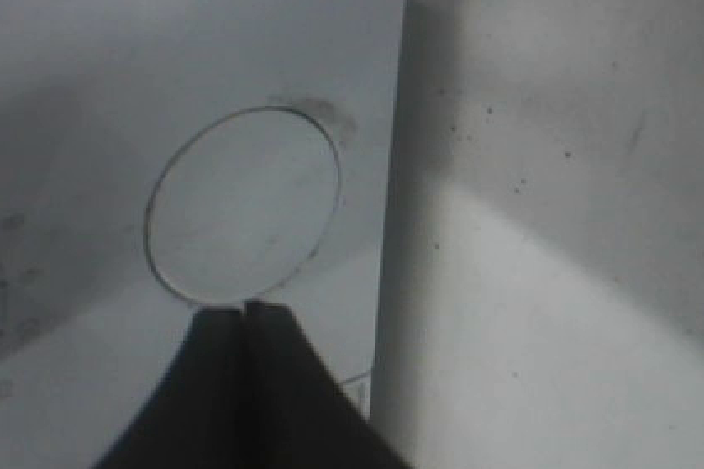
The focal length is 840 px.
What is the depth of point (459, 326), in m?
0.166
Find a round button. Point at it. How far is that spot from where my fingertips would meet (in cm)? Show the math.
Where the fingertips would meet: at (239, 367), depth ≈ 12.0 cm
Round button: at (246, 207), depth ≈ 13.3 cm
Forward = object depth − fingertip depth = 13.3 − 12.0 = 1.3 cm
Right of the fingertips ≈ 0.1 cm
Down from the fingertips ≈ -2.2 cm
Distance = √(forward² + right² + down²) = √(1.3² + 0.1² + (-2.2)²) = 2.6 cm
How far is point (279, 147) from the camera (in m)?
0.132
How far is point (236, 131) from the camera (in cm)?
12.7
